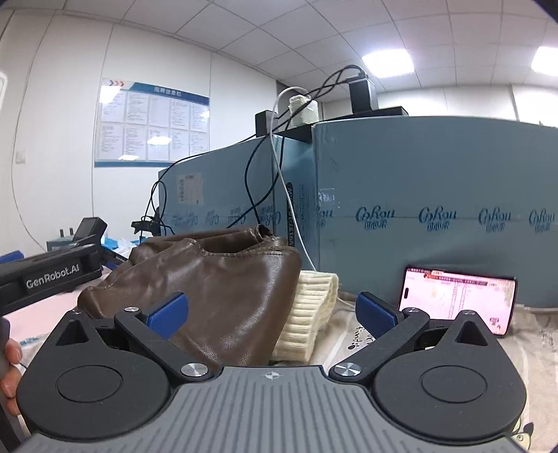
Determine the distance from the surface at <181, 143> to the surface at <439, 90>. The segment joining the surface at <181, 143> and the surface at <439, 90> has a length of 3.443 metres.
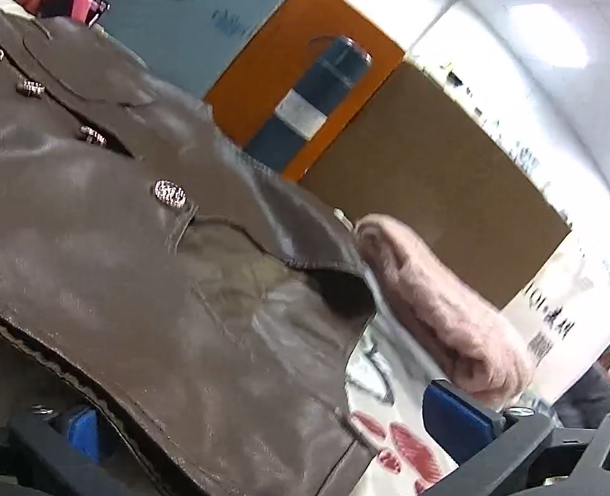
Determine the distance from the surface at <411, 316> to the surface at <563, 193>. The segment joining the surface at <411, 316> and the surface at <563, 193> has a length of 4.473 metres.
